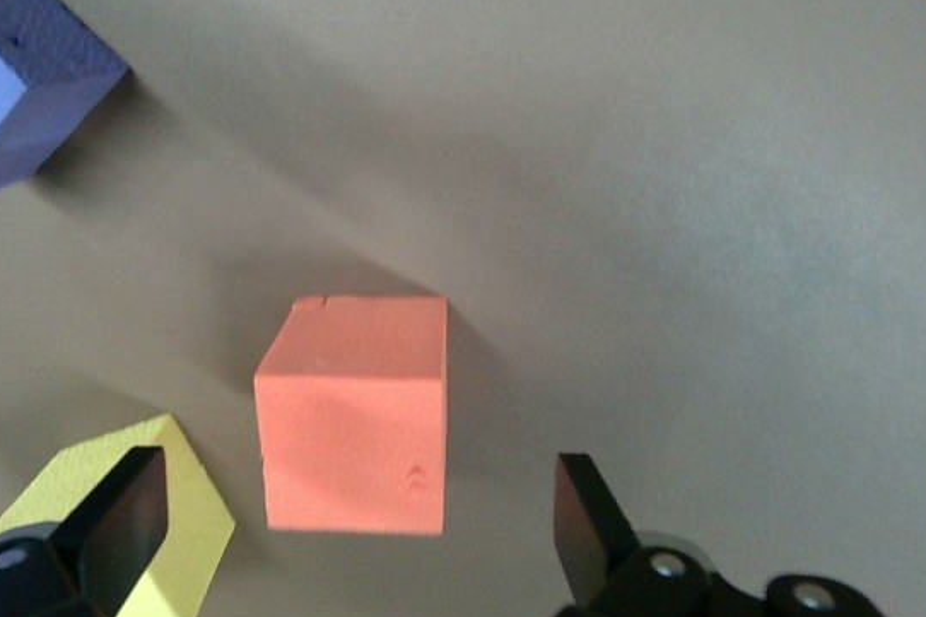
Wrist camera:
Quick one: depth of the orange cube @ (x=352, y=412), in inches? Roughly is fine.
approximately 8 in

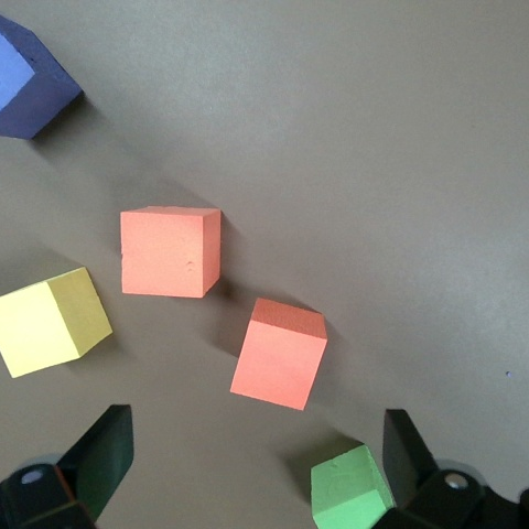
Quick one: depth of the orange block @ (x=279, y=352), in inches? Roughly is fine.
approximately 13 in

